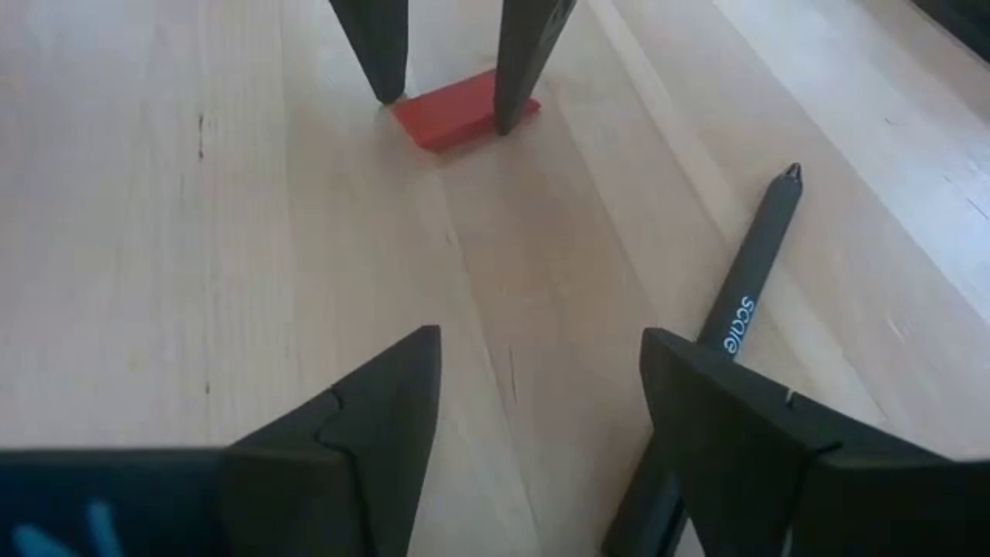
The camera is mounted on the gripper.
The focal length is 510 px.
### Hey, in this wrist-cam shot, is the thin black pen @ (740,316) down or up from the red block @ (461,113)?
down

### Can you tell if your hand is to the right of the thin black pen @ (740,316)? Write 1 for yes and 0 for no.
0

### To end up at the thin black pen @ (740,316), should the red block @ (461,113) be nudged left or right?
right

